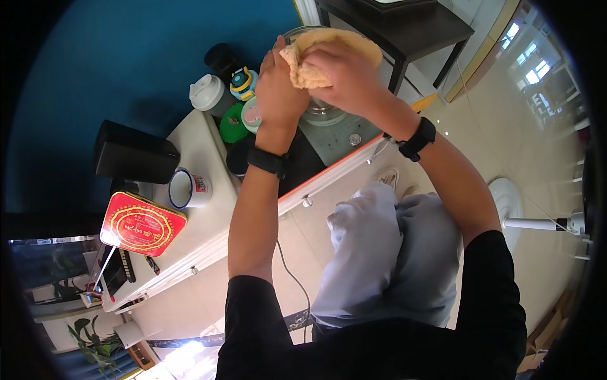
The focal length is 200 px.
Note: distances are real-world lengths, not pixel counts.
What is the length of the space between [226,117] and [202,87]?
0.106m

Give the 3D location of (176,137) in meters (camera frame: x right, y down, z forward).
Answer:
(-0.331, -0.145, 0.428)

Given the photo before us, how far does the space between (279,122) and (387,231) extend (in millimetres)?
225

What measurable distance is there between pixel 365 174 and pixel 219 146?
58.4cm

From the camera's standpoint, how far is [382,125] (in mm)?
225

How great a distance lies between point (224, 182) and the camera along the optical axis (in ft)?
1.247

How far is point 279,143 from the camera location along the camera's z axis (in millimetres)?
257

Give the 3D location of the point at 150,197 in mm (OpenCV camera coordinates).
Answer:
(-426, 15, 434)

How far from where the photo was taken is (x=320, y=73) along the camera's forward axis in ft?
0.699

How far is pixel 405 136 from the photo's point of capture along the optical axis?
21.3 centimetres

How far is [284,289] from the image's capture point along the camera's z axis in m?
0.823

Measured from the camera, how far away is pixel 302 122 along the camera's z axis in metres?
0.472

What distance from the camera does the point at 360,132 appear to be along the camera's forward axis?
1.371ft

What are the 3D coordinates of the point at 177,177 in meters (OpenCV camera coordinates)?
(-0.244, -0.029, 0.330)

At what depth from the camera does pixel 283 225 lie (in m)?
0.841
